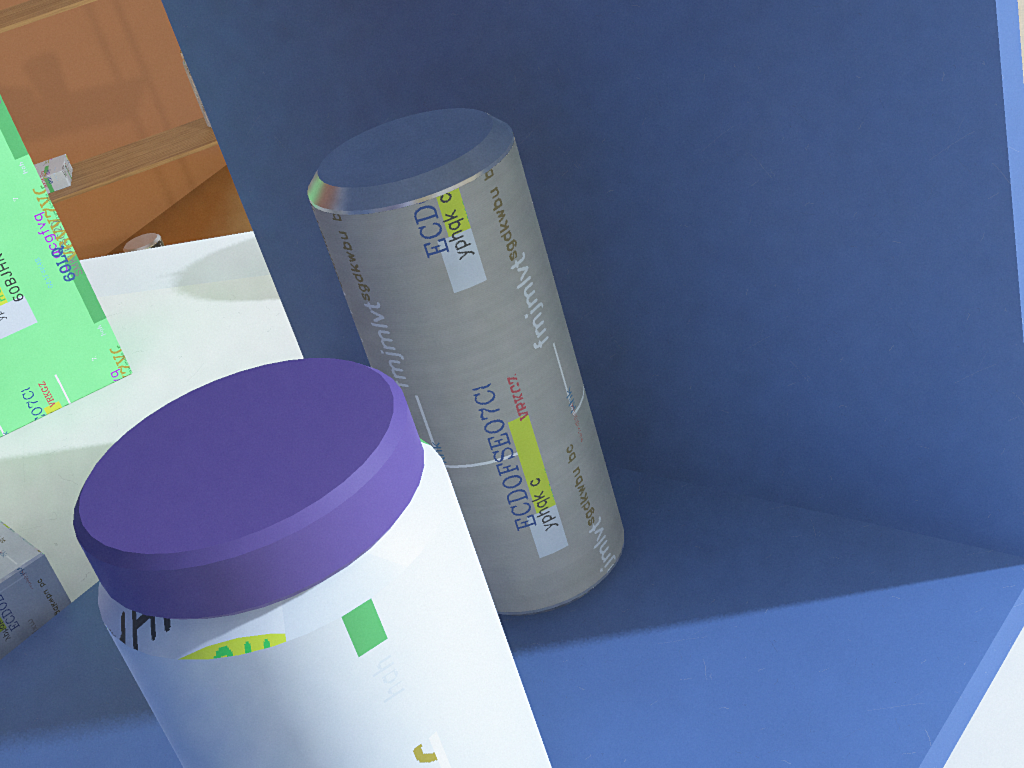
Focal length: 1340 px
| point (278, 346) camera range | 0.593 m |
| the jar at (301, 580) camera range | 0.231 m |
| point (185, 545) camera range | 0.228 m |
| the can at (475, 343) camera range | 0.329 m |
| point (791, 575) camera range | 0.363 m |
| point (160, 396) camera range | 0.582 m |
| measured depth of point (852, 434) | 0.358 m |
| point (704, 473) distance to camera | 0.403 m |
